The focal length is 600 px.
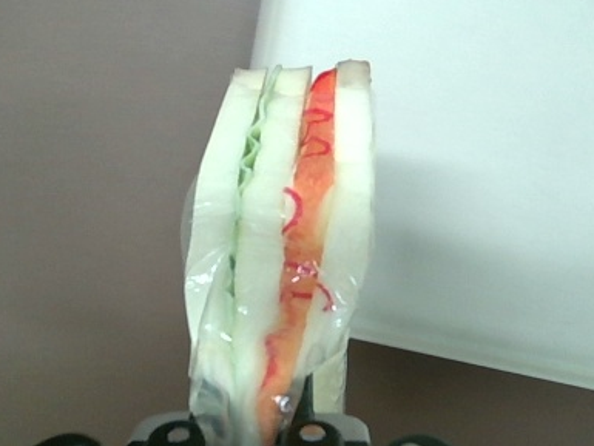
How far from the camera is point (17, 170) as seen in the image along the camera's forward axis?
0.404 m

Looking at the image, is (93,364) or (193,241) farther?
(93,364)

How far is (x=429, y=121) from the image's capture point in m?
0.368

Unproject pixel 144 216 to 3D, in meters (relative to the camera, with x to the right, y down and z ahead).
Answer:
(-0.102, -0.004, 0.403)

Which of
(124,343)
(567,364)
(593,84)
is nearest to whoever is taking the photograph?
(593,84)

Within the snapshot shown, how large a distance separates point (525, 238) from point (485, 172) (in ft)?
0.164

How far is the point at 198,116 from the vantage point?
0.384 m

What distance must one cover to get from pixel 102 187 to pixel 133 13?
115 mm

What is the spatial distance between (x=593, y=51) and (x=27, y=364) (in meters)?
0.431

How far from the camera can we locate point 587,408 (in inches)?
15.71

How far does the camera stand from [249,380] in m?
0.144

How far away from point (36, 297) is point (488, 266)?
30.9 centimetres

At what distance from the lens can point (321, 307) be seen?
0.491 ft

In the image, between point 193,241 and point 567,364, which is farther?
point 567,364

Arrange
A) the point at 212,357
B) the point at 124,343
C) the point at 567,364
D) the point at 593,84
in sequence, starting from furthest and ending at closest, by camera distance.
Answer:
1. the point at 124,343
2. the point at 567,364
3. the point at 593,84
4. the point at 212,357

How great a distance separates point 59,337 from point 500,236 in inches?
12.18

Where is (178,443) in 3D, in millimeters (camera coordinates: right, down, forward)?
(-23, 42, 116)

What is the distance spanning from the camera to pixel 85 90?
0.388 meters

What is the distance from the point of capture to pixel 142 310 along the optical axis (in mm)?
417

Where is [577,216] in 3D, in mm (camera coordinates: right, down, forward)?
(176, -4, 371)

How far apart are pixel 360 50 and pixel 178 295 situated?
0.664 ft

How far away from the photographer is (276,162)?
16.5 cm

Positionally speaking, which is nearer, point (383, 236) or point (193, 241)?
point (193, 241)
